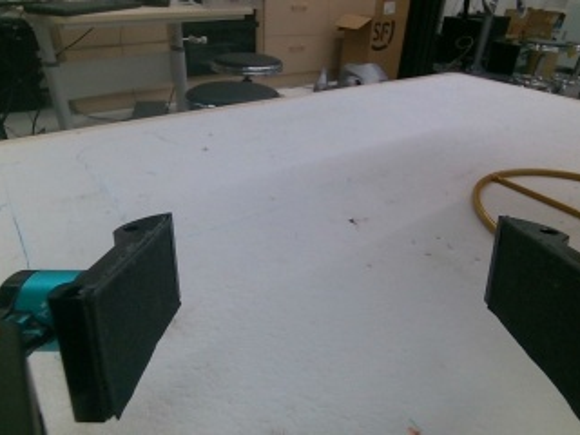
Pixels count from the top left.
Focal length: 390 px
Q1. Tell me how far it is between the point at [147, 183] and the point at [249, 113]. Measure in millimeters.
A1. Around 180 millimeters, point to point.

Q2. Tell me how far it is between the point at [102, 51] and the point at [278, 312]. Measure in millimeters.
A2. Around 2583 millimeters, point to point.

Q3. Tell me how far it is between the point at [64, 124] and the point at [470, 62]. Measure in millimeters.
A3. Around 3376 millimeters, point to point.

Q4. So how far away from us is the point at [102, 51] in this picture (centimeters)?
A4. Depth: 229.3 centimeters.

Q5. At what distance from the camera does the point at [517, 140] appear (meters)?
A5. I'd say 0.393 meters.

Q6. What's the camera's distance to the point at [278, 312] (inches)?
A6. Roughly 7.1 inches.

